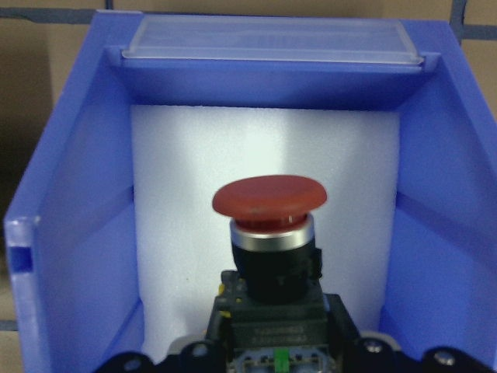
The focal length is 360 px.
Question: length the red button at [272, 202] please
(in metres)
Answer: About 0.043 metres.

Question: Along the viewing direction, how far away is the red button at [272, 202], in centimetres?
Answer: I'd say 12.6 centimetres.

